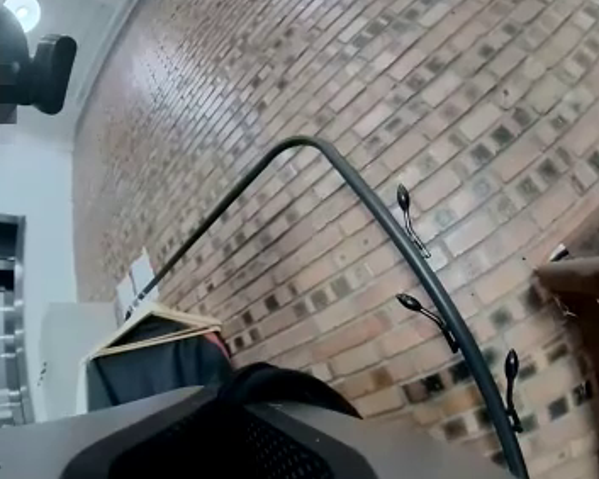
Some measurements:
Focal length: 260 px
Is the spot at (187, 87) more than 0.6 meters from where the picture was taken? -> Yep.
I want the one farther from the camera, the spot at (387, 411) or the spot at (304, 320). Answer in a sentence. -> That would be the spot at (304, 320).
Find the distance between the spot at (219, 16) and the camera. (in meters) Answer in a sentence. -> It's 1.141 meters away.
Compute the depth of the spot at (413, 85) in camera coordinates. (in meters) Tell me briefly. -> About 0.639 meters from the camera.
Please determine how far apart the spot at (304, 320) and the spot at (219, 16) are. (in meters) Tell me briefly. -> Just about 1.598 meters.
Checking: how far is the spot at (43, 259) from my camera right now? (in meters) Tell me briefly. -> Approximately 1.698 meters.
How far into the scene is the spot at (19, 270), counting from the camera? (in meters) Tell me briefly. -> Looks like 1.444 meters.
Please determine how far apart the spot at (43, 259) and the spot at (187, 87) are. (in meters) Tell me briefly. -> approx 2.194 meters
